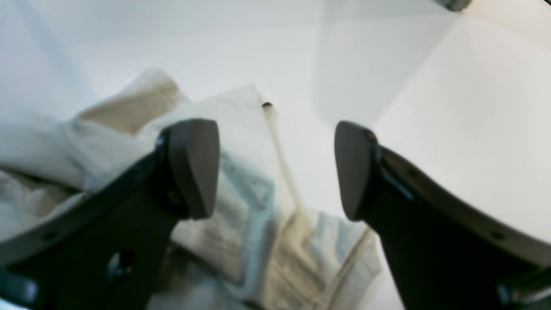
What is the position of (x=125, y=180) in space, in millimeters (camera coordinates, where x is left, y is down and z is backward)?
(46, 8, -72)

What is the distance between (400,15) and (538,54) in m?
0.188

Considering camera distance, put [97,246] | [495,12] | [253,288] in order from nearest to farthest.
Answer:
1. [97,246]
2. [253,288]
3. [495,12]

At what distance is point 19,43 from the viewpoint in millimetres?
224

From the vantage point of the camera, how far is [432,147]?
0.221m

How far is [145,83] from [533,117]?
394 millimetres

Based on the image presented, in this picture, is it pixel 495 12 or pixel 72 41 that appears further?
pixel 495 12

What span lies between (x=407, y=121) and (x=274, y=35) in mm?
168

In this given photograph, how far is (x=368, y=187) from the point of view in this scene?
0.080 meters

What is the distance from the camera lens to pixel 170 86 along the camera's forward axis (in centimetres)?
21.3

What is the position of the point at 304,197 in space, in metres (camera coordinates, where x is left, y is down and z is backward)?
(-0.023, 0.034, -0.190)

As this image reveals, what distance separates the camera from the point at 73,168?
0.524 feet

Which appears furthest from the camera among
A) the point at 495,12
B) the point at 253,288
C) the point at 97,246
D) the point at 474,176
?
the point at 495,12

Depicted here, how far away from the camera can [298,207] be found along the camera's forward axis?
186 millimetres

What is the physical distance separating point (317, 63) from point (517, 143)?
0.707 ft

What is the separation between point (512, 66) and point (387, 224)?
348 mm

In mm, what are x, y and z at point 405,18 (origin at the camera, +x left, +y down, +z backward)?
(-165, -174, -298)

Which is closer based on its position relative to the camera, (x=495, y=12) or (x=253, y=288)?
(x=253, y=288)

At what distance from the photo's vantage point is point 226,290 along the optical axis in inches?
6.17

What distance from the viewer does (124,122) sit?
0.182m

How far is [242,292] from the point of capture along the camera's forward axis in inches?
6.06

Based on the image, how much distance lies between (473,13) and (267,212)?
39.4cm

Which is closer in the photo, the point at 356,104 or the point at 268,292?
the point at 268,292
